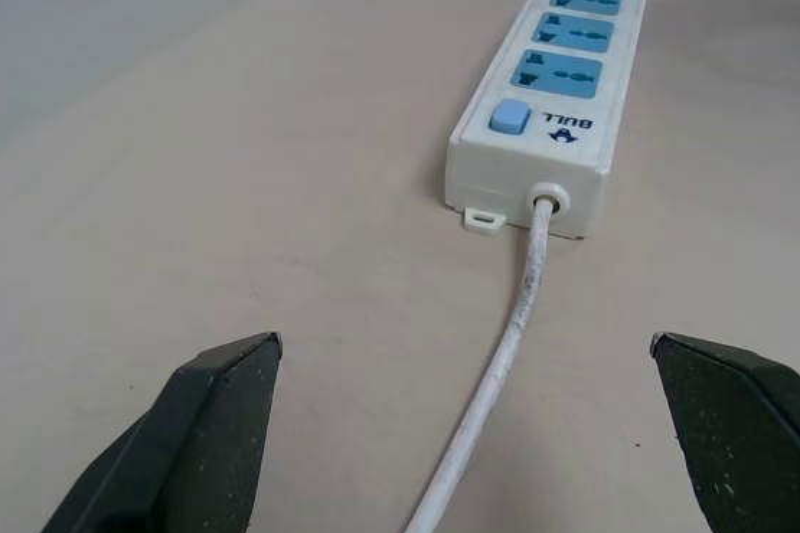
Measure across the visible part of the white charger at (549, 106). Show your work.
Physical span ≈ 5.2 cm
Edges: (476, 91), (619, 121)
Span in the image = √((619 − 476)² + (121 − 91)²) = 146 px
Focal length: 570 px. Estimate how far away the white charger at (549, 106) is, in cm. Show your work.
Depth = focal length × physical span / span in the image = 570 × 5.2 / 146 = 20.3 cm
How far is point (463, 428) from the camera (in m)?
0.154
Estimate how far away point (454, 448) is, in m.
0.150
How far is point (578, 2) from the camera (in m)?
0.257
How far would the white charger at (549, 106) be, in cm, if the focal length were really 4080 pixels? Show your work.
Depth = focal length × physical span / span in the image = 4080 × 5.2 / 146 = 145.3 cm
